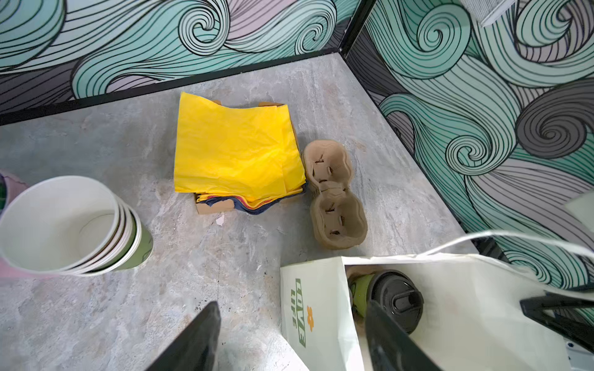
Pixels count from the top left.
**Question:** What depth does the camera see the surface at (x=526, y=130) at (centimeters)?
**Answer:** 47.9cm

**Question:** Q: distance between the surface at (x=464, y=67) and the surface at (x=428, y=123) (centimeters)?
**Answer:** 15.2cm

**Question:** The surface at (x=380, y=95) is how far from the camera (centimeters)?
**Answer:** 71.9cm

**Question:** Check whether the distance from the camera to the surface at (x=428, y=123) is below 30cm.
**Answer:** no

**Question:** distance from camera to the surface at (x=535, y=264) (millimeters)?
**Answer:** 560mm

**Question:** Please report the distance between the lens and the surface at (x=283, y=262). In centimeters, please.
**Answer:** 41.3cm

